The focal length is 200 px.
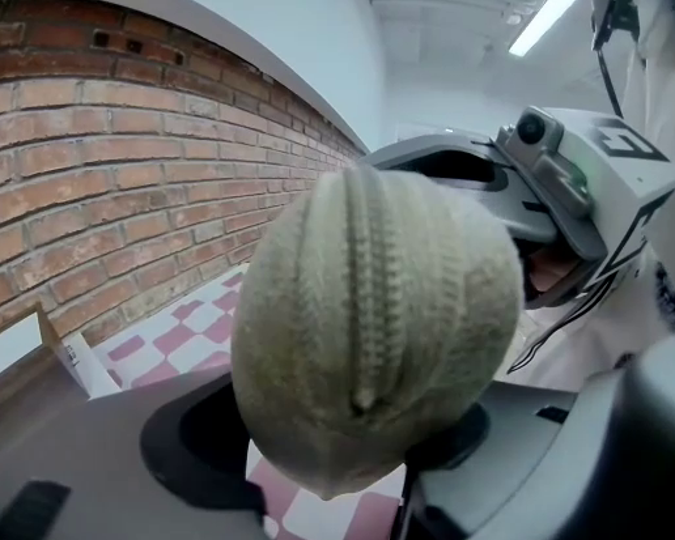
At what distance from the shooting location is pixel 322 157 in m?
1.145

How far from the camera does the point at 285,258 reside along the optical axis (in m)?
0.062

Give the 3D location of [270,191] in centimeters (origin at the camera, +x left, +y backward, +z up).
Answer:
(27.2, -74.4, 32.4)

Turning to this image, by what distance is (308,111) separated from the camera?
83.4 centimetres

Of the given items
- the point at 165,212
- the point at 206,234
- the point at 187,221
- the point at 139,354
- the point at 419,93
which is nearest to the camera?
the point at 139,354

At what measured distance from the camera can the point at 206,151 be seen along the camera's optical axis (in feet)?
1.355

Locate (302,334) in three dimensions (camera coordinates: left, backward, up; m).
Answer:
(0.010, -0.058, -0.020)

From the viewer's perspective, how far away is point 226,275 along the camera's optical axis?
588 millimetres

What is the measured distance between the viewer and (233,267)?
639mm

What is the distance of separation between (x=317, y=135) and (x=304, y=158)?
0.710 feet

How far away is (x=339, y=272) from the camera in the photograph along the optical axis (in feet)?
0.188

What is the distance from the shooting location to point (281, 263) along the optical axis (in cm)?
6.2

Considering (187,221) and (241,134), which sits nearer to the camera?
(187,221)

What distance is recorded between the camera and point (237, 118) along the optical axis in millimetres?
471

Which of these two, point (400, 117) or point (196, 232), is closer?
point (196, 232)

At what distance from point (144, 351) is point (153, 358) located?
0.036 m

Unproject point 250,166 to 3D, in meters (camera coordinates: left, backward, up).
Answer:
(0.297, -0.597, 0.363)

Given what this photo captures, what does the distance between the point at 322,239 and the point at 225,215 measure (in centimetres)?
62.3

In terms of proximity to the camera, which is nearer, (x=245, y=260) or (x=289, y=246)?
(x=289, y=246)

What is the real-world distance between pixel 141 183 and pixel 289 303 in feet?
1.619

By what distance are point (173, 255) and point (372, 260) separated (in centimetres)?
55.1

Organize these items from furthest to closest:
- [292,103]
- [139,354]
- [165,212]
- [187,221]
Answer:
[292,103] > [187,221] > [165,212] > [139,354]

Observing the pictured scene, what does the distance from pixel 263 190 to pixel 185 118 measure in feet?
1.286
